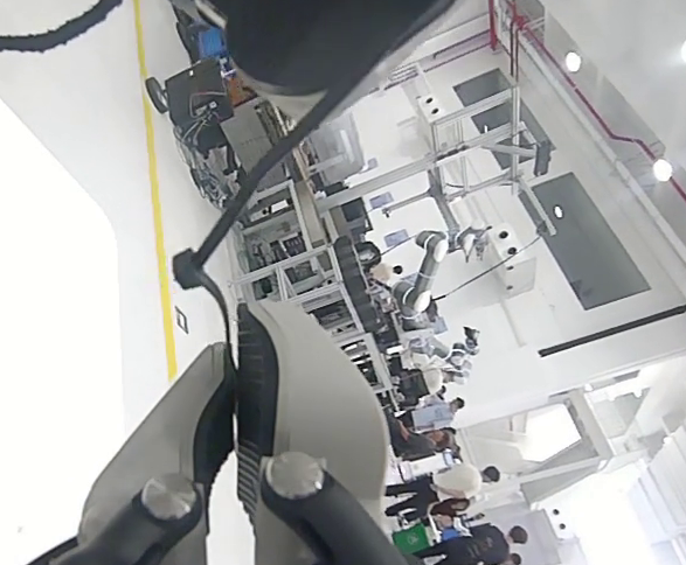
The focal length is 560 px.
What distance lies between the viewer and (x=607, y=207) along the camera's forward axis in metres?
6.614

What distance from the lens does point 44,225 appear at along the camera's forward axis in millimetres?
672

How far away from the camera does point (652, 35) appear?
6.125 m

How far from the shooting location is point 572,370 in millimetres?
6183

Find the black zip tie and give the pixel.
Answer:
(191, 269)

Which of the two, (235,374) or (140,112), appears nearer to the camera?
(235,374)

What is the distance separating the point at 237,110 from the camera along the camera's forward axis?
4494mm

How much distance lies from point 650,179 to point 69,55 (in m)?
5.692

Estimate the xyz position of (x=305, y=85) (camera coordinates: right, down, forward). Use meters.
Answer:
(-0.004, -0.026, 0.079)

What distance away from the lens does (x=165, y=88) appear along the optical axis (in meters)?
4.402

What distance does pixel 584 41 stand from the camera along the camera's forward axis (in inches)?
269.61

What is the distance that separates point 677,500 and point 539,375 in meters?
1.918

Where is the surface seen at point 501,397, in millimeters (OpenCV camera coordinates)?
(1662, 1185, 6123)

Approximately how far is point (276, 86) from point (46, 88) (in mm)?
2842

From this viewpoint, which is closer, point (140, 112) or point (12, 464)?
point (12, 464)

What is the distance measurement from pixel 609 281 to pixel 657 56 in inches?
84.71

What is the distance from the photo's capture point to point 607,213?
6.601m

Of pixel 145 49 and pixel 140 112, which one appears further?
pixel 145 49
